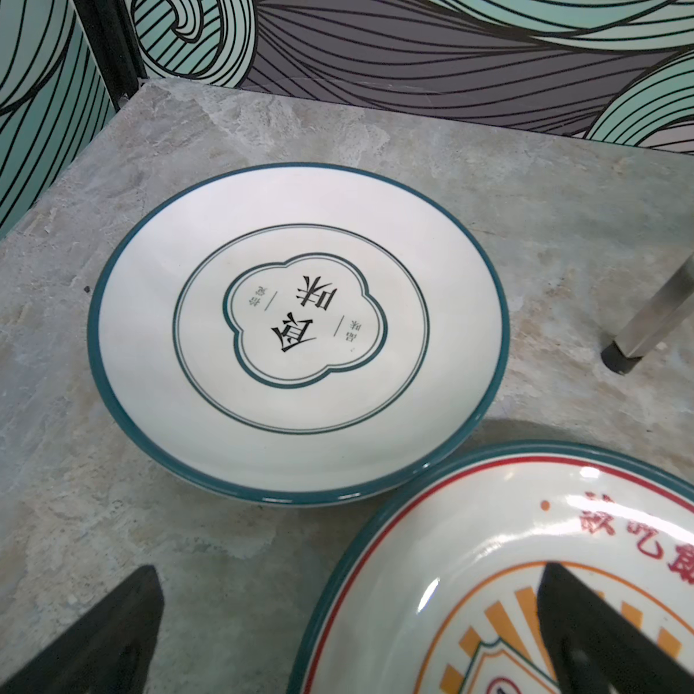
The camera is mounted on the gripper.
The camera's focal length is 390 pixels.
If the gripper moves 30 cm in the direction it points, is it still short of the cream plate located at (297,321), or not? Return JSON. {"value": false}
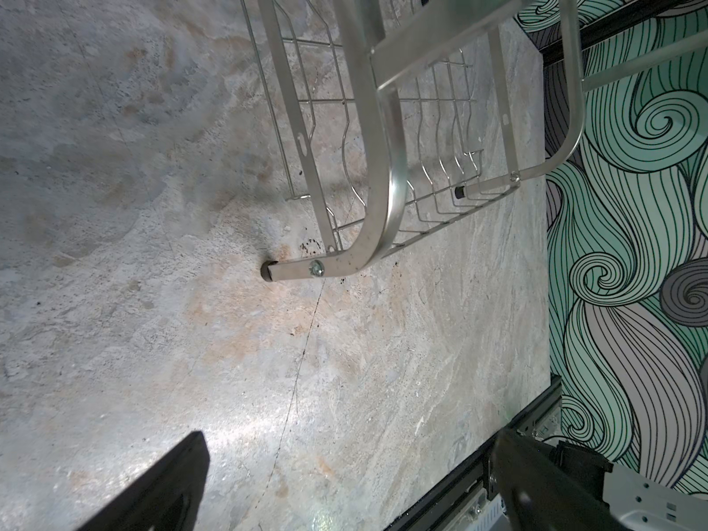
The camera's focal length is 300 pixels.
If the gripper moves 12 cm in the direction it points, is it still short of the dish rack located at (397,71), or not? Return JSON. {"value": false}
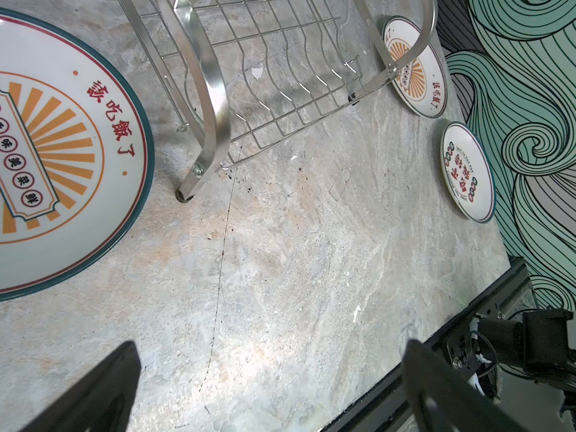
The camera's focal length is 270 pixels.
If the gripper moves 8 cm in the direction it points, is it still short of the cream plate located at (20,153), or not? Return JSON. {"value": true}
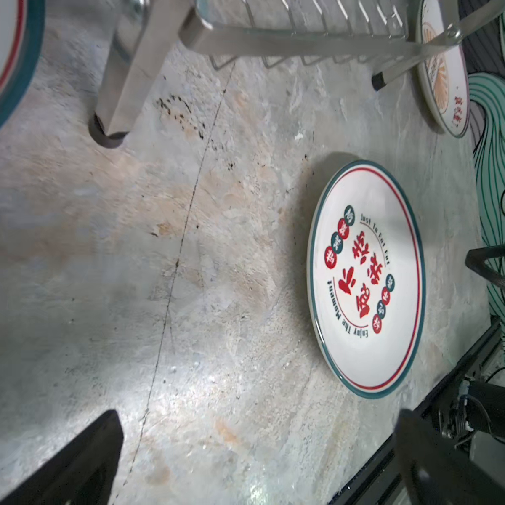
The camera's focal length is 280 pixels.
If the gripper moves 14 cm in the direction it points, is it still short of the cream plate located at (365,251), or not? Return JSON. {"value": true}
